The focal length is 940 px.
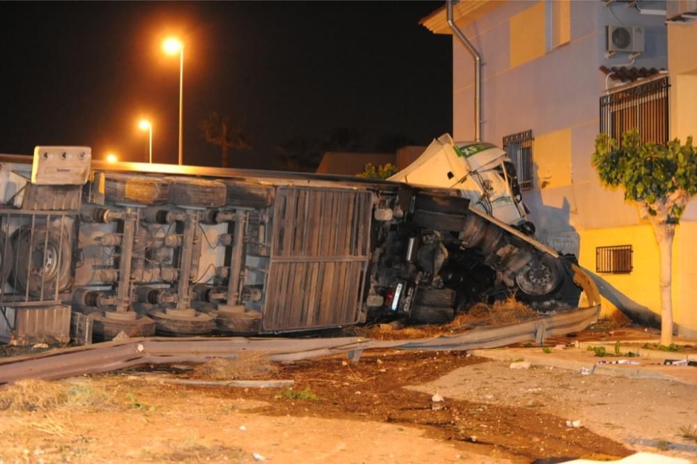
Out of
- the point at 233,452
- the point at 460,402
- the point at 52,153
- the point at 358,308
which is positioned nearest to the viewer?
the point at 233,452

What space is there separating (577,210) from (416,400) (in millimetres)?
11309

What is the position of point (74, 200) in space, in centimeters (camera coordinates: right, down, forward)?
(-346, -40, 1180)

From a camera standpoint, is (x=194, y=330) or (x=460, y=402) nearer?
(x=460, y=402)

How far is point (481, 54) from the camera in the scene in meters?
24.0

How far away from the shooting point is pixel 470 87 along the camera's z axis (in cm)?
2456

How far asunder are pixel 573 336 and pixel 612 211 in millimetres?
3818

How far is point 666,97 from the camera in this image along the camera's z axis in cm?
1642

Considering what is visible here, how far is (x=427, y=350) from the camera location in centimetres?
1245

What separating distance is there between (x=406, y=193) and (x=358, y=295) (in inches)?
75.9

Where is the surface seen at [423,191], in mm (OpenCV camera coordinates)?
(1250, -680, 15625)

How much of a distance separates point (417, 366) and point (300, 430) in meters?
4.56

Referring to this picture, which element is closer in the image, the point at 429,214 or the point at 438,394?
the point at 438,394

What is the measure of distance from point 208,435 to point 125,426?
27.8 inches

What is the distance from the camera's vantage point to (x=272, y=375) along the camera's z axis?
34.8 feet

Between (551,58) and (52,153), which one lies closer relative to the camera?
(52,153)

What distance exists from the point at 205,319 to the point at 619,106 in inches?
383

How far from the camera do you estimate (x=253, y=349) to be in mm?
11125

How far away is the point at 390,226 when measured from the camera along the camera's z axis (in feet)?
51.1

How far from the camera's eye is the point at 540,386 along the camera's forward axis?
390 inches

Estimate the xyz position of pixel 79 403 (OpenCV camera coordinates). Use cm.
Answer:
(-228, 146, 795)

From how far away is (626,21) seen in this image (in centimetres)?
1898

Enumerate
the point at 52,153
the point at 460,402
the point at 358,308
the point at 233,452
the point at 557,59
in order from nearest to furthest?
the point at 233,452, the point at 460,402, the point at 52,153, the point at 358,308, the point at 557,59
